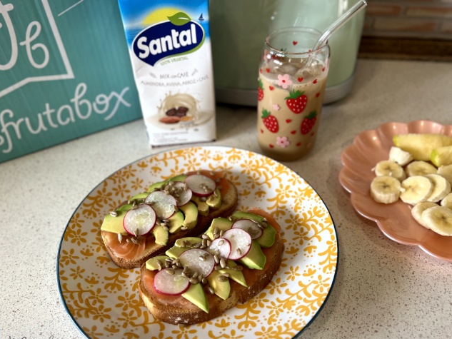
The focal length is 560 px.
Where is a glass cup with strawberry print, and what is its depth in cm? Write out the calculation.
Location: (290, 93)
Edges: (283, 160), (298, 27)
Size in the image = √((298 - 283)² + (160 - 27)²) = 134 px
Actual size ≈ 14.2 cm
Distance from the camera = focal length × actual size / size in the image = 560 × 14.2 / 134 = 59.3 cm
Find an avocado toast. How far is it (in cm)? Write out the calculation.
Location: (213, 269)
Edges: (147, 306), (280, 229)
Size in the image = √((280 - 147)² + (306 - 229)²) = 154 px
Actual size ≈ 13.9 cm
Distance from the camera = focal length × actual size / size in the image = 560 × 13.9 / 154 = 50.5 cm
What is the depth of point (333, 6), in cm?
59.8
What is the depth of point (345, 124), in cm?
69.1
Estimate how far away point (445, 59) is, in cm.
77.7
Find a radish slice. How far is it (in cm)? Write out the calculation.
Location: (171, 282)
Edges: (153, 280), (189, 284)
Size in the image = √((189 - 153)² + (284 - 280)²) = 36 px
Actual size ≈ 3.2 cm
Distance from the camera = focal length × actual size / size in the image = 560 × 3.2 / 36 = 49.8 cm
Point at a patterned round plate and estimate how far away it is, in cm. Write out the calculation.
Location: (239, 324)
Edges: (63, 300), (335, 240)
Size in the image = √((335 - 63)² + (300 - 240)²) = 279 px
Actual size ≈ 26.0 cm
Distance from the camera = focal length × actual size / size in the image = 560 × 26.0 / 279 = 52.2 cm
